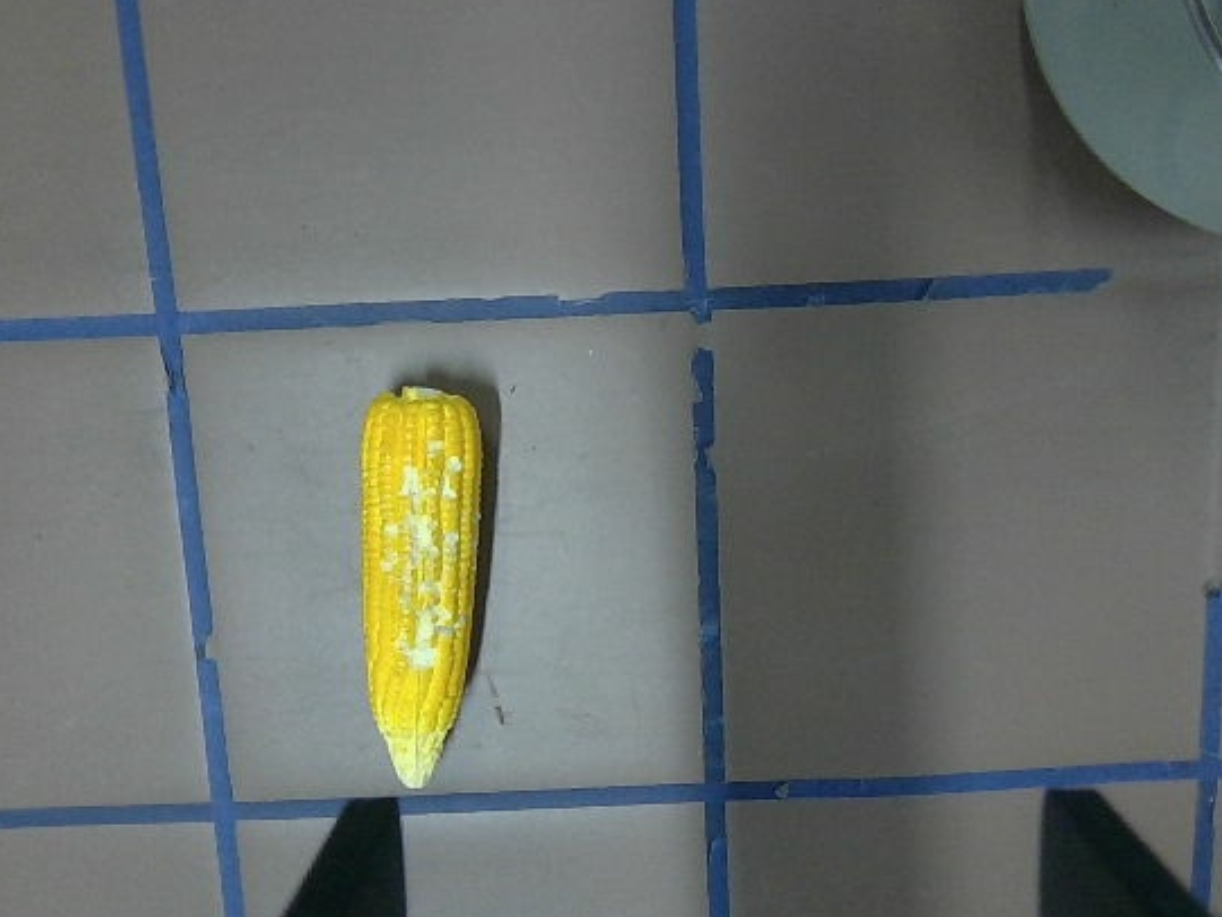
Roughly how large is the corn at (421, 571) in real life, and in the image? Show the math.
True size ≈ 18.4 cm
Edge pixels: (421, 389), (421, 784)
Size in pixels = 784 − 389 = 395 px
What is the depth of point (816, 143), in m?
0.46
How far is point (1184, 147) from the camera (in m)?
0.38
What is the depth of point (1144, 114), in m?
0.38
